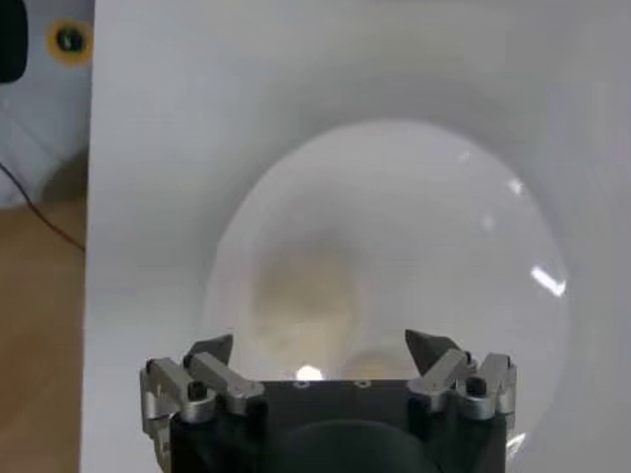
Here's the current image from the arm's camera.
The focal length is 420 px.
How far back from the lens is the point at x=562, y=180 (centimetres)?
41.1 centimetres

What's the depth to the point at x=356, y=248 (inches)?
13.9 inches

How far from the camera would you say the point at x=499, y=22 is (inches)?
15.8 inches

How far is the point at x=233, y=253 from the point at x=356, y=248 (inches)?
4.0 inches

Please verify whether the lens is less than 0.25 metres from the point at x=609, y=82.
No

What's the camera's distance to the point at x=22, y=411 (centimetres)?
93.9 centimetres

